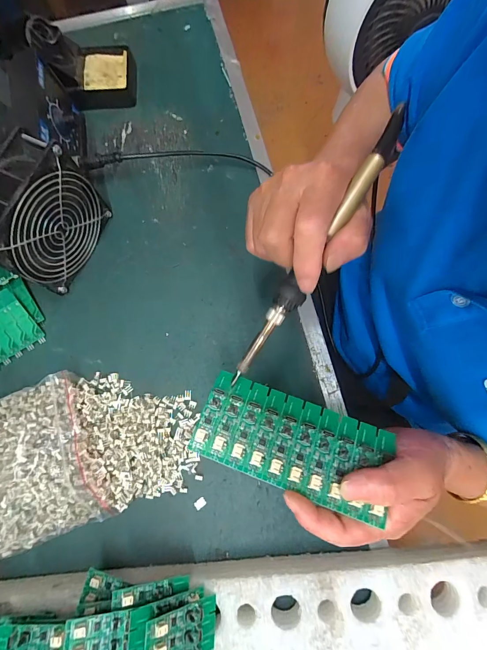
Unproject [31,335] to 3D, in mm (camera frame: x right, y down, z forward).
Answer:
(-240, 12, 355)

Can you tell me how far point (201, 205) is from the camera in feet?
1.29

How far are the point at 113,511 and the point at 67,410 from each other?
0.368ft

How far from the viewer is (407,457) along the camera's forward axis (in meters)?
0.21

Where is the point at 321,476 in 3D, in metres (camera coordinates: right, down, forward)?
(0.053, 0.104, 0.216)

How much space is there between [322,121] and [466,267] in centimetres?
137.2

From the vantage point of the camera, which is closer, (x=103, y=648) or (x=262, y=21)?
(x=103, y=648)

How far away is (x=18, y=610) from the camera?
0.27m

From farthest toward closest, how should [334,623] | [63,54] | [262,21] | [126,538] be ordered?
[262,21] → [63,54] → [126,538] → [334,623]

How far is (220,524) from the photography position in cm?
32.2

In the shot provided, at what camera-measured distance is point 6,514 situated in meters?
0.29

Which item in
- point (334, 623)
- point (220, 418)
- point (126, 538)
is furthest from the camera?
point (126, 538)

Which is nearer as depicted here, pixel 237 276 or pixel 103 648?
pixel 103 648

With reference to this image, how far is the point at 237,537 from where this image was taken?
319mm

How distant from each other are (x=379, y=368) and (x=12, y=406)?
0.42 m

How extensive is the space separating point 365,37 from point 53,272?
544 mm

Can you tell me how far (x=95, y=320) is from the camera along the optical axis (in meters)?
0.36

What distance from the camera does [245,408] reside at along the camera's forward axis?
23.6 centimetres

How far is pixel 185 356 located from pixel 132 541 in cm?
19.1

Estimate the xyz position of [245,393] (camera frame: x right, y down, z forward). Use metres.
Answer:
(0.002, 0.052, 0.242)

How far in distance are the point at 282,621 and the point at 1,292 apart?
1.388 ft

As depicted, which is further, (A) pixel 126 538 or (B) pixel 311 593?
(A) pixel 126 538

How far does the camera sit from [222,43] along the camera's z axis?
0.43 metres
